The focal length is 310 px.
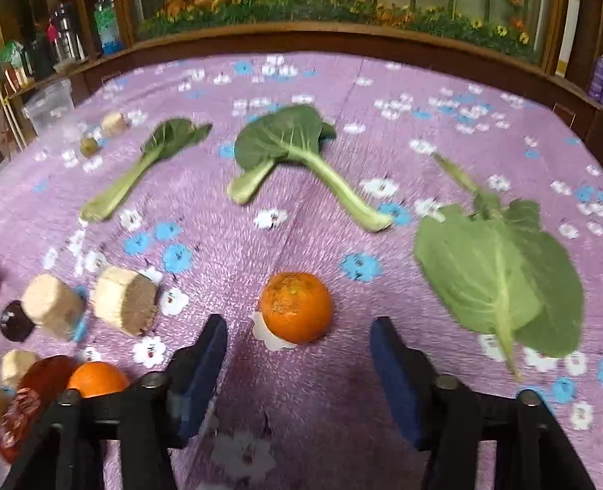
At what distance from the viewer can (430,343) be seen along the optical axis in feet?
0.46

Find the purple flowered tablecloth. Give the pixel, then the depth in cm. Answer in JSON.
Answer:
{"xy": [401, 98], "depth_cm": 34.5}

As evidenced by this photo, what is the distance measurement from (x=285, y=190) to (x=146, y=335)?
13.3 cm

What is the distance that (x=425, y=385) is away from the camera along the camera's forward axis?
0.238 feet

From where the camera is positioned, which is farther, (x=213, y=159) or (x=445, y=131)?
(x=445, y=131)

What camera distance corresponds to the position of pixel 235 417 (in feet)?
0.39

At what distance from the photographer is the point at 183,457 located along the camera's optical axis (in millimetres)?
103

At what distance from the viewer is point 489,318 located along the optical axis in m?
0.14

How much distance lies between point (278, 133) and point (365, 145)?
7.9 cm

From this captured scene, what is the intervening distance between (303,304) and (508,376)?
4.61 inches

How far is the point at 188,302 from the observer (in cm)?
15.6

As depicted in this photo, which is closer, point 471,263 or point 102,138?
point 471,263

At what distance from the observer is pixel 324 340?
14.3cm

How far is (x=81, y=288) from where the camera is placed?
160 millimetres

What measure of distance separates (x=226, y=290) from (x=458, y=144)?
0.26 meters

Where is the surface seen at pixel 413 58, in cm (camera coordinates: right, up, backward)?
(41.4, 68.1, -90.7)

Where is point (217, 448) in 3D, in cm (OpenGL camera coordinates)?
(-3.6, -8.8, -10.7)

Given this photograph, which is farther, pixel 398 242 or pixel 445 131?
pixel 445 131
